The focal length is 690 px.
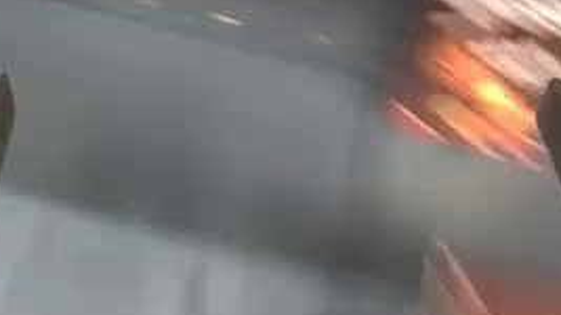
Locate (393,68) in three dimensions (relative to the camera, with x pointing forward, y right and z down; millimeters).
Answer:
(431, 69, -56)

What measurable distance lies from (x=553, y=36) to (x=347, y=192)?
147 mm

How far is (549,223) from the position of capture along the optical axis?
1.441 ft

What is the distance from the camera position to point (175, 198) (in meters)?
0.41

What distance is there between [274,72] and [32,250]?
0.21 meters

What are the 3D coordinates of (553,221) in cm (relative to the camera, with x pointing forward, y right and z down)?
(44.1, 16.8, 3.9)

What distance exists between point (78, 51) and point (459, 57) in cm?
25.2

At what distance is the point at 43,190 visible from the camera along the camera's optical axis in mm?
397

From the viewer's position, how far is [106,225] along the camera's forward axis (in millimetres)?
390

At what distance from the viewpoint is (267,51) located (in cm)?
47.9

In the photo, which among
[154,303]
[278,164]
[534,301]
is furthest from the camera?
[278,164]

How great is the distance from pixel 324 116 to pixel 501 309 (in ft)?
0.86

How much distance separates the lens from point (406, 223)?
1.390 feet

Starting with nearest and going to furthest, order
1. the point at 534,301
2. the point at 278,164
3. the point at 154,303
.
the point at 534,301 → the point at 154,303 → the point at 278,164

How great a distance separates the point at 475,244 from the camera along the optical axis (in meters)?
0.42

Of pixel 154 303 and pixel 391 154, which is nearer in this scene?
pixel 154 303

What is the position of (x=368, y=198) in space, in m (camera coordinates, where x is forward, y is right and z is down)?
(0.431, 0.053, 0.025)

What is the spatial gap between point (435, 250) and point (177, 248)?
5.97 inches

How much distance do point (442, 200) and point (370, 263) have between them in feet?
0.23

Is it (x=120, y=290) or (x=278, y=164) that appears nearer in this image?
(x=120, y=290)

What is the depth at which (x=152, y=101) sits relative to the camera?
17.74 inches

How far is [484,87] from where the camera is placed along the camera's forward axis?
41.1 centimetres

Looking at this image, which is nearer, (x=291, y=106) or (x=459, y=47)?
(x=459, y=47)
